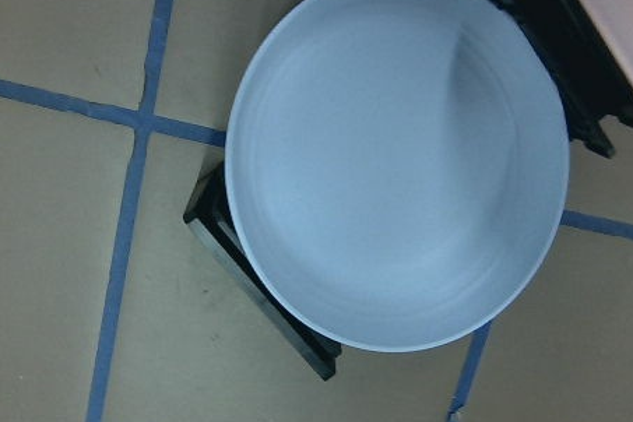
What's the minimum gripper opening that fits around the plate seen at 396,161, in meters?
Looks like 0.185 meters.
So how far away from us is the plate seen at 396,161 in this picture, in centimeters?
I'd estimate 38.2 centimeters.
